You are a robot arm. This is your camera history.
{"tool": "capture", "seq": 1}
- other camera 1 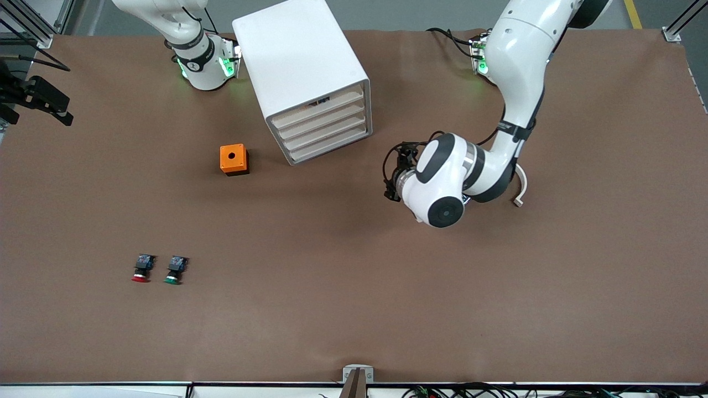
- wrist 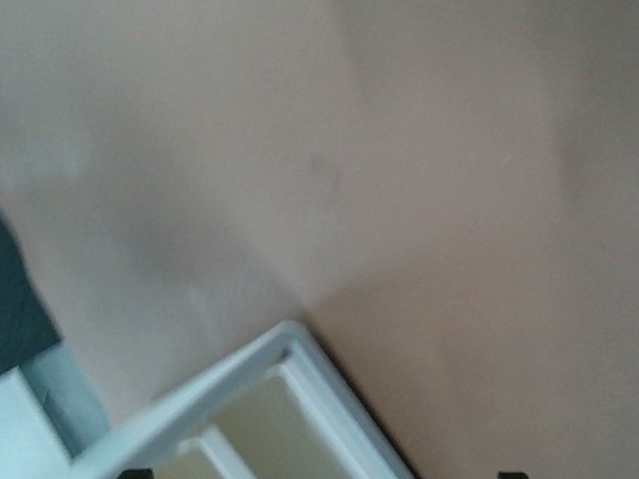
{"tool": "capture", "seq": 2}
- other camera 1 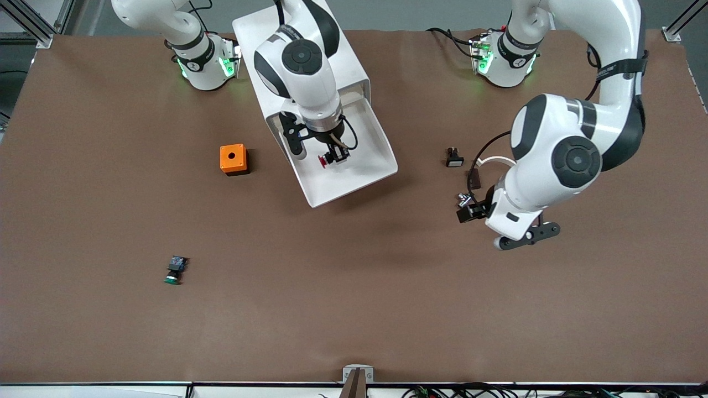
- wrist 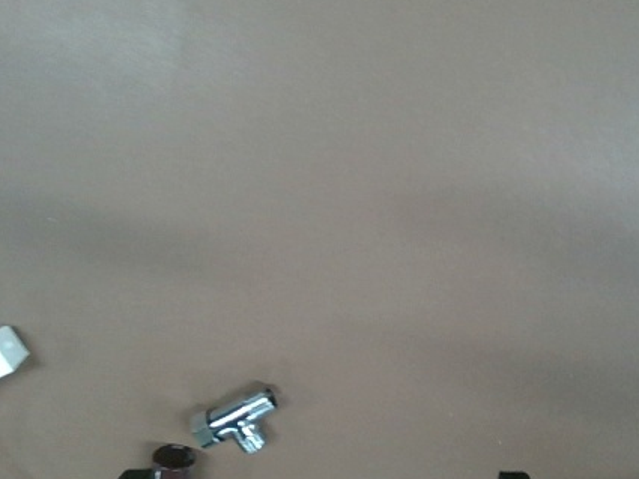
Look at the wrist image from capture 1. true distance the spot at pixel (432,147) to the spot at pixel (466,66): 4 cm
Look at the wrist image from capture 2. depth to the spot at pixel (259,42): 37 cm
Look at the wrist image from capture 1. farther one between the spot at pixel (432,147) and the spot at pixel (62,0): the spot at pixel (62,0)
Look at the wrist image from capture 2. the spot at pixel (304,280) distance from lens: 39 cm
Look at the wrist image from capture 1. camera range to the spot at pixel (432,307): 29 cm
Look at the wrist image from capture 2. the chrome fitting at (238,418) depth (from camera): 39 cm
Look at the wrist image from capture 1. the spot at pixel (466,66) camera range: 23 cm
